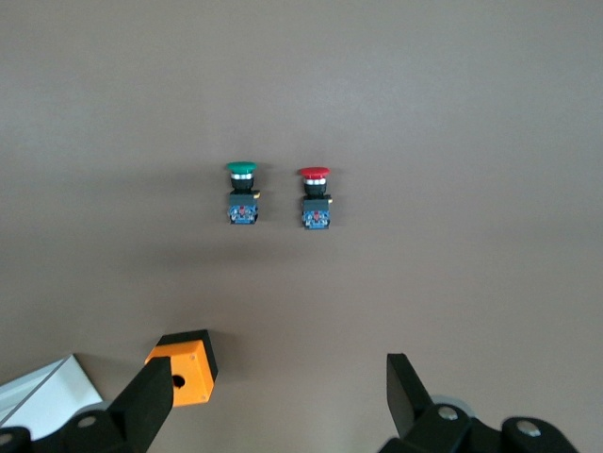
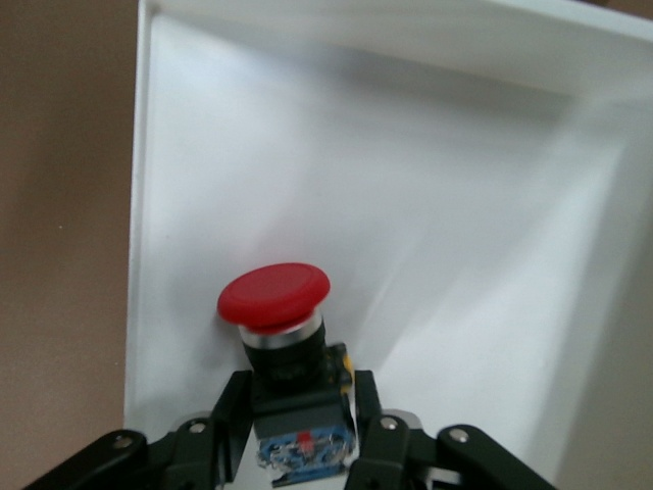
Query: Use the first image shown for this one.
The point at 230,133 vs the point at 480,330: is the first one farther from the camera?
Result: Nope.
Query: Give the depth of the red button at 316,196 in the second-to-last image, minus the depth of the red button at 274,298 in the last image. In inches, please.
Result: 13.5
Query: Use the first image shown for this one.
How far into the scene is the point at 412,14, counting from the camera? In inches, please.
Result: 17.3
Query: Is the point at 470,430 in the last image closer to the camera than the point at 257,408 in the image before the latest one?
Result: Yep.
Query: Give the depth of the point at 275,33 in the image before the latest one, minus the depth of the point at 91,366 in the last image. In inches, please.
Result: 5.2
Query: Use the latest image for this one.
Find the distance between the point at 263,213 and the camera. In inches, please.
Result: 5.7
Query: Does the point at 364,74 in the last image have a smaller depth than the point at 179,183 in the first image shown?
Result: Yep.
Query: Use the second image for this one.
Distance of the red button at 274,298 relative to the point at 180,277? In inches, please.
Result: 1.7
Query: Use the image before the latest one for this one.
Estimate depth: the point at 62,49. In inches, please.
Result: 17.7
